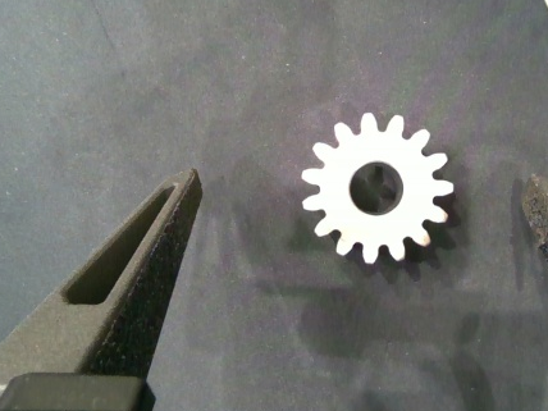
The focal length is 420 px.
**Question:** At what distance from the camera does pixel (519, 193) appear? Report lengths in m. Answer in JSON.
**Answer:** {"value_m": 0.133}

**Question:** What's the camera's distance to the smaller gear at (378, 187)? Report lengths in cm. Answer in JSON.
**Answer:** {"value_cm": 14.2}

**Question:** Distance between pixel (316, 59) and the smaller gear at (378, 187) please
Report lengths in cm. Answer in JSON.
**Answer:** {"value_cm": 5.0}

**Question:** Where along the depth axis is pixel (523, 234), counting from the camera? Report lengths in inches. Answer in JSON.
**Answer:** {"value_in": 5.2}

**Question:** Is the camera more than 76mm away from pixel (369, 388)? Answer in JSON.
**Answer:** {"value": true}

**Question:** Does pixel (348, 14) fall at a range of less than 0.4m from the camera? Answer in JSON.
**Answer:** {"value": true}

